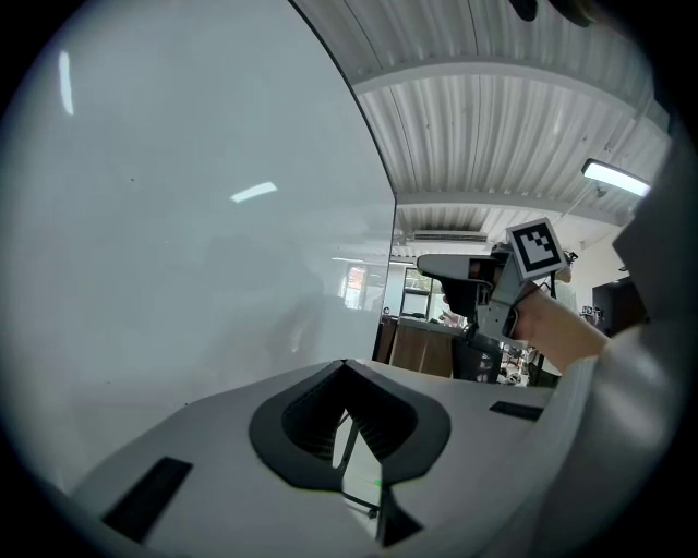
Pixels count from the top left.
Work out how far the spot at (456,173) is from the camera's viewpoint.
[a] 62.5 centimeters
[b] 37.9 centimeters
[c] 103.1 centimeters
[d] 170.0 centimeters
[d]
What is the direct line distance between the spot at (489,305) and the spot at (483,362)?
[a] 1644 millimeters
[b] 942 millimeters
[b]
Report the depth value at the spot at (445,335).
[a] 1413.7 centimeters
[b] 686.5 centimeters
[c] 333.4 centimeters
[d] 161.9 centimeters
[d]
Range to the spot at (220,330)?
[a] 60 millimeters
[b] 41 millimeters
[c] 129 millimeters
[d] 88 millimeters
[c]
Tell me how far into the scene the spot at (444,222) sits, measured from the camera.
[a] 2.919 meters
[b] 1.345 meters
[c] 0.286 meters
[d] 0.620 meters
[a]
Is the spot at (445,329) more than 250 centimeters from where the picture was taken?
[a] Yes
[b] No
[b]
